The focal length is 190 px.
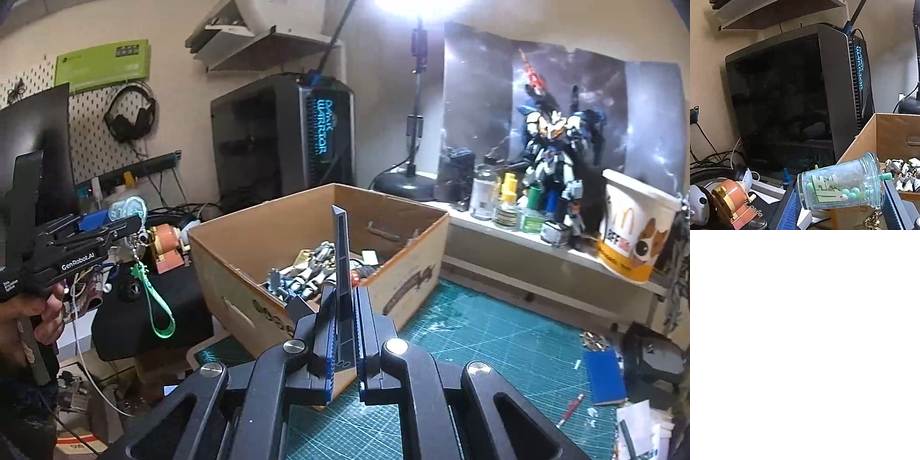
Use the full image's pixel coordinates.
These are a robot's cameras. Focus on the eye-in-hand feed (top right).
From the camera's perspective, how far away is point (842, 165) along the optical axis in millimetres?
109

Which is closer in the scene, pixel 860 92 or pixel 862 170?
pixel 862 170

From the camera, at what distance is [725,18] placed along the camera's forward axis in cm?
60.0

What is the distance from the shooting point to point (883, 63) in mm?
648

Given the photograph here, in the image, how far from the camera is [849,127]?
50.4cm

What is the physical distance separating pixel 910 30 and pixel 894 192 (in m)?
0.663

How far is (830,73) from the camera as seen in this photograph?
48.5cm

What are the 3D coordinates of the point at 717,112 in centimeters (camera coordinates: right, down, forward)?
(-38.4, -2.0, 79.4)

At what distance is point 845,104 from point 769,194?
0.315 m

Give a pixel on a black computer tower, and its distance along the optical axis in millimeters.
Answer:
(792,101), 575 millimeters

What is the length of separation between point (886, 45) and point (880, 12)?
129 mm

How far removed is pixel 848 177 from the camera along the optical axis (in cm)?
10.1

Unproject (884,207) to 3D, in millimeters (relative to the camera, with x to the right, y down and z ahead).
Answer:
(43, 51, 92)

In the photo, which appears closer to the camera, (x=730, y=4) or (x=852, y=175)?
(x=852, y=175)

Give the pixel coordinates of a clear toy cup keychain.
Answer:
(842, 186)

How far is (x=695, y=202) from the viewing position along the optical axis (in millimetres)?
361

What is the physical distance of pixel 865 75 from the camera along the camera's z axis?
53.9cm

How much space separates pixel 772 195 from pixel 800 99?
277 mm

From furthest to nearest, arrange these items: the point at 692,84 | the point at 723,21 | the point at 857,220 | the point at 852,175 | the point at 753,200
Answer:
the point at 692,84, the point at 723,21, the point at 753,200, the point at 857,220, the point at 852,175
